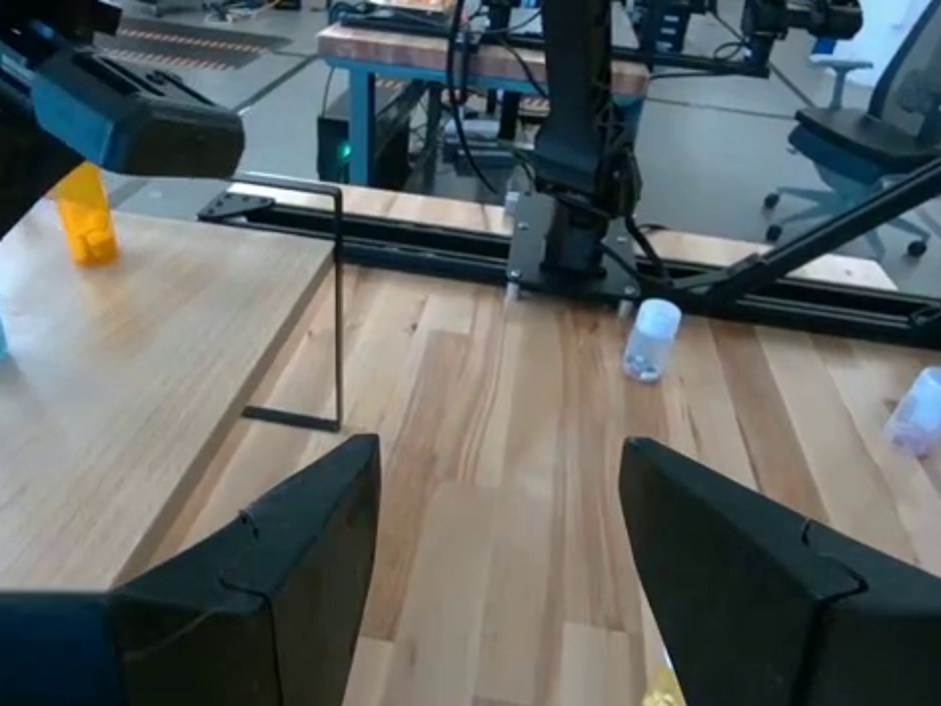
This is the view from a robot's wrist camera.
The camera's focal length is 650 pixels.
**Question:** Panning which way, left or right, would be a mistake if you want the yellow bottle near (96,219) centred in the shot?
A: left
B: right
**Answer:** B

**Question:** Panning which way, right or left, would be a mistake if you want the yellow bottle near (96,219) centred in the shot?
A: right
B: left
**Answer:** A

